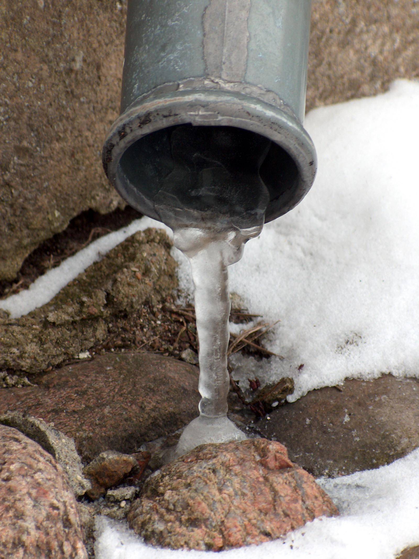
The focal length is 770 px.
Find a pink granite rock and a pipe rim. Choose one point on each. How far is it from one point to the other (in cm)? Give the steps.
Pink granite rock: at (227, 497), depth ≈ 37.2 cm
Pipe rim: at (208, 116), depth ≈ 37.2 cm
Gap across the image ≈ 18.5 cm
Depth gap = 37.2 - 37.2 = 0.0 cm
Total distance = √(gap across the image² + depth gap²) = √(18.5² + 0.0²) = 18.5 cm
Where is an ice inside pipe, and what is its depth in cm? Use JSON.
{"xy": [212, 244], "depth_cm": 46.0}
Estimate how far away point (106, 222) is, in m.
0.62
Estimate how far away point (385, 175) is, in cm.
61.1
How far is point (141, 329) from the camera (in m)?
0.55
